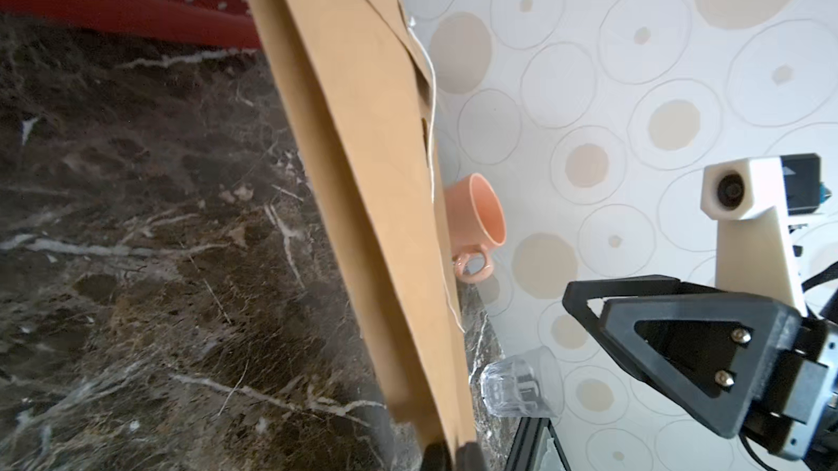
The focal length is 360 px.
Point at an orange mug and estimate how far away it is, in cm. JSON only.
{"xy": [476, 218], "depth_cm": 40.3}
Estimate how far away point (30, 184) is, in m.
0.18
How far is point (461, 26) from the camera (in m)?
0.53
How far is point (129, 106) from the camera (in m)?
0.23
